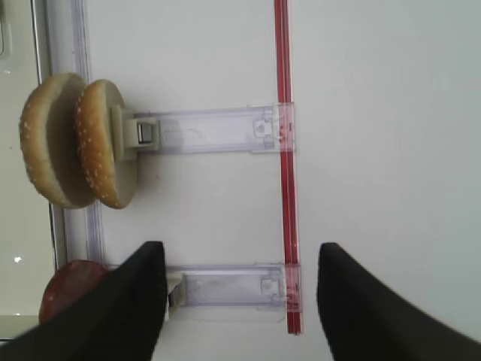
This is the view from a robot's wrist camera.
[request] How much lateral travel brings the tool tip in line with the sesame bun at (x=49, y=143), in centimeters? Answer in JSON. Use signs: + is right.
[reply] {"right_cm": -11.1}
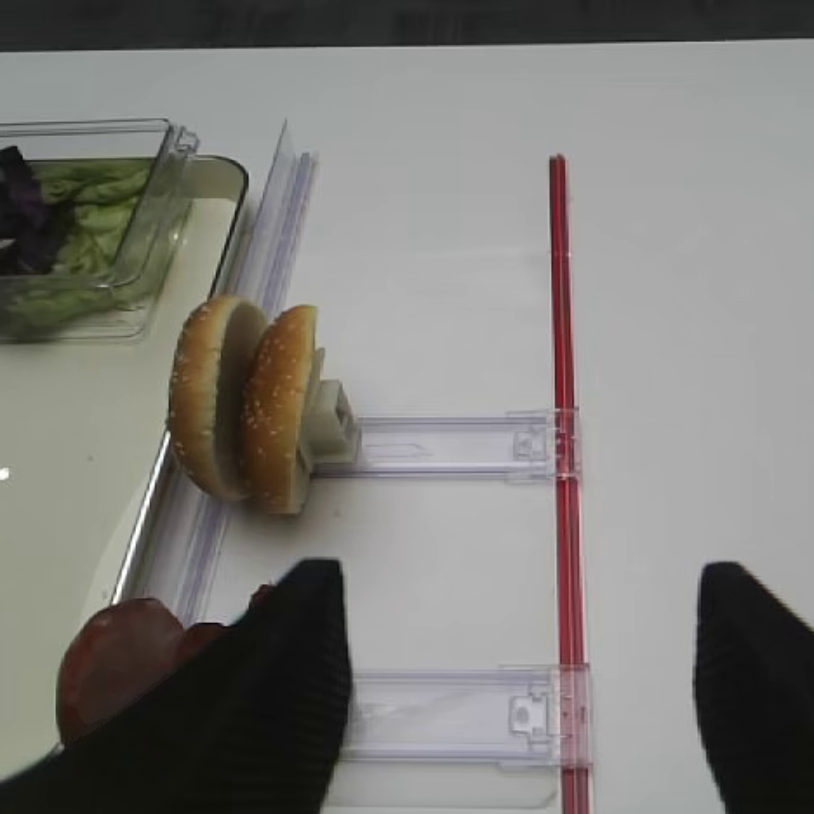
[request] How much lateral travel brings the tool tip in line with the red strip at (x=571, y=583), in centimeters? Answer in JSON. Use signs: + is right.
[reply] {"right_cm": 2.3}
